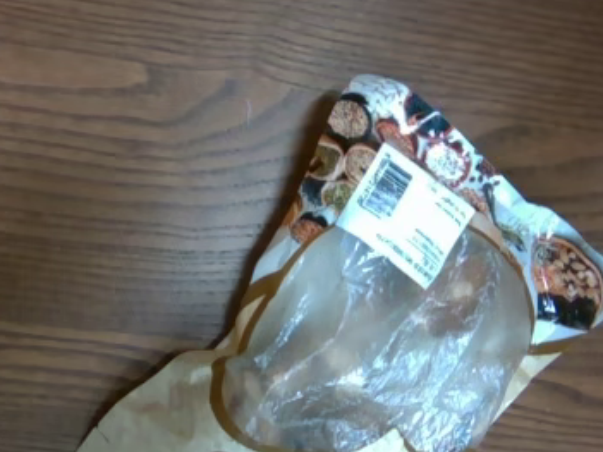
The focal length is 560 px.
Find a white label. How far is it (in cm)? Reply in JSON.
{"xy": [406, 215], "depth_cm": 21.6}
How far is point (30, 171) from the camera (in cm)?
25.1
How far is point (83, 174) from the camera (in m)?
0.25
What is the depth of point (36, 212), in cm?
25.3
